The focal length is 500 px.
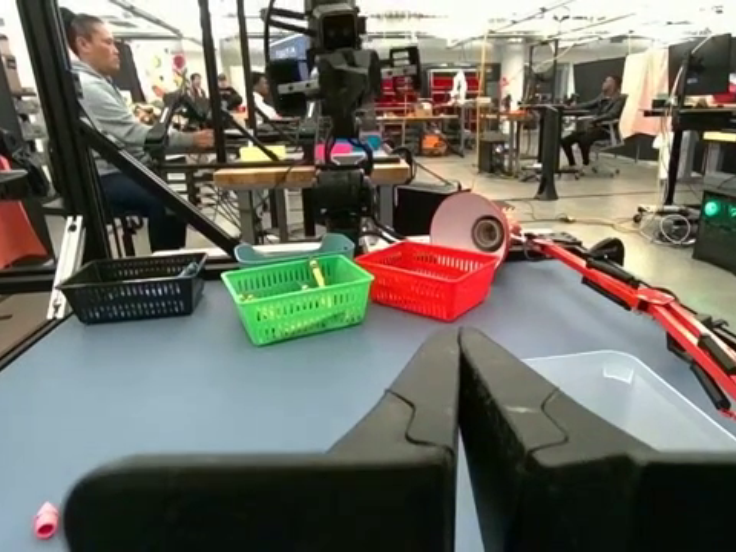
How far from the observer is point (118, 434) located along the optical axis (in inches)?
16.03

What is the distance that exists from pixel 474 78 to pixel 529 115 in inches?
25.47

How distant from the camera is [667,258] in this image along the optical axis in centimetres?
304.1

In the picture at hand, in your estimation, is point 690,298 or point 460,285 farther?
point 690,298

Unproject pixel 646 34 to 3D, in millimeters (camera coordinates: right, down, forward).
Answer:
(2476, -2149, 4237)

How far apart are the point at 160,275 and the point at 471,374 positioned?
0.699 meters

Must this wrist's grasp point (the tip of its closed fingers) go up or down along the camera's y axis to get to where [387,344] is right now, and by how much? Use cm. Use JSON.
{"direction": "down", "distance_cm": 5.4}

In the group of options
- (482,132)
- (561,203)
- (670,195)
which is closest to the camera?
(670,195)

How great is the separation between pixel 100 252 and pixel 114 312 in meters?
0.157

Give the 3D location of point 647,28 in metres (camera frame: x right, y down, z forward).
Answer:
(2.479, -2.194, 4.215)

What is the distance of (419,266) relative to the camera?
69.0 cm

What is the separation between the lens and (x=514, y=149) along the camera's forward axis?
16.238 ft

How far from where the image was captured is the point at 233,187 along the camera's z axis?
215.8cm

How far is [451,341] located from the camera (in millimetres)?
99

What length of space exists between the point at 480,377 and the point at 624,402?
315mm

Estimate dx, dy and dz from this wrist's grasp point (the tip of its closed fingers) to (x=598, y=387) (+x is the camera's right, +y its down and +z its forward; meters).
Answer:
(0.149, 0.063, 0.244)

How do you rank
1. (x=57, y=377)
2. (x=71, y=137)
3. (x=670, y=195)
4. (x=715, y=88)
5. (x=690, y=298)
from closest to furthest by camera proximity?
1. (x=57, y=377)
2. (x=71, y=137)
3. (x=690, y=298)
4. (x=715, y=88)
5. (x=670, y=195)

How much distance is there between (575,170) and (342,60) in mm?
5579

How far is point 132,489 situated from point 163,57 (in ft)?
13.642

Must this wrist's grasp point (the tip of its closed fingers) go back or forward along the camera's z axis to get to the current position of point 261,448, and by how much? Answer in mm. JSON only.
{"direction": "forward", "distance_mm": 271}

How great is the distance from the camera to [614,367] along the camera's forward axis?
13.60 inches

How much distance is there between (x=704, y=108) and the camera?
10.638 ft

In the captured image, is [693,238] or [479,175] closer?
[693,238]

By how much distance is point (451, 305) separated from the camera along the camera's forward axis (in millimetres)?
554

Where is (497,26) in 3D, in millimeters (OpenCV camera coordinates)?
(1200, -2300, 4511)

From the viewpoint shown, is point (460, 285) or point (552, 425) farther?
point (460, 285)

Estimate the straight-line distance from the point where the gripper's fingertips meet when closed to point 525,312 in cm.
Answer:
50.7
